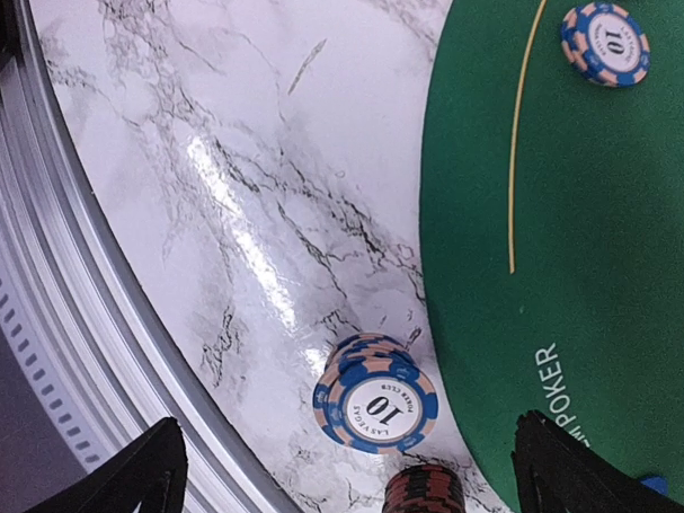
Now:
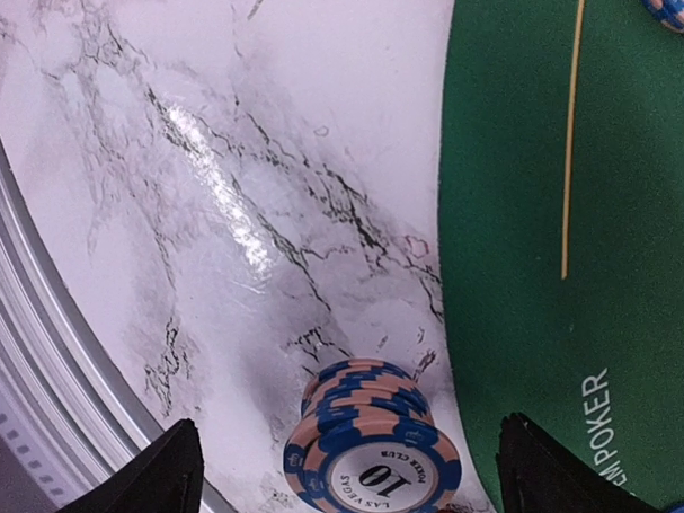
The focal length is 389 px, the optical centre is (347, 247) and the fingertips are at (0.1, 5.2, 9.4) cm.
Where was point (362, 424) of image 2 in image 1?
[368, 363]
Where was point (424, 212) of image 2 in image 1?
[409, 228]
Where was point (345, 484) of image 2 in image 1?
[356, 413]
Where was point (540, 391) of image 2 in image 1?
[501, 359]
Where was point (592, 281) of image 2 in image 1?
[534, 274]
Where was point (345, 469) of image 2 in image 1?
[356, 400]
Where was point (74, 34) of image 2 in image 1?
[152, 92]
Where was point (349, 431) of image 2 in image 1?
[360, 369]
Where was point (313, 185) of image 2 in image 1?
[335, 210]
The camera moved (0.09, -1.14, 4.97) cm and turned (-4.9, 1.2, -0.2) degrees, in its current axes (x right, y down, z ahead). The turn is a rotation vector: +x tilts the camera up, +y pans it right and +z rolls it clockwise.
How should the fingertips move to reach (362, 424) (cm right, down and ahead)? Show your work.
Match in image 1: (368, 363)
Lens distortion: too large to triangulate
Depth by eye: about 8.2 cm
Right of the camera: about 0.3 cm
Down from the camera: about 4.0 cm
From the fingertips = (right, down, depth) - fingertips = (0.3, 4.0, 8.2) - (0.1, 5.2, 9.4) = (0.2, -1.2, -1.2) cm
Between the fingers? maybe
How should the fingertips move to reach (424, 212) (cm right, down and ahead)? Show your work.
Match in image 1: (409, 228)
Lens distortion: small
With the camera's turn undone = (409, 228) rotated by (4.9, -1.2, 0.2) degrees = (401, 195)
Shift in x = 401 - 424 = -23 px
Pixels from centre = 401 - 347 = 54 px
Depth = (focal length * move right - pixels from centre * move ahead) / shift = (389 * 0.09 - 54 * 4.97) / (-23) = (35.01 - 268.38) / (-23) = -233.37 / (-23) = 10.1 cm
Right of the camera = (x - centre x) * depth / focal length = (424 - 347) * 10.1 / 389 = 2.0 cm
Down from the camera = (y - centre y) * depth / focal length = (212 - 247) * 10.1 / 389 = -0.9 cm
From the fingertips = (right, down, depth) - fingertips = (2.0, -0.9, 10.1) - (0.1, 5.2, 9.4) = (1.9, -6.1, 0.7) cm
Between the fingers? no
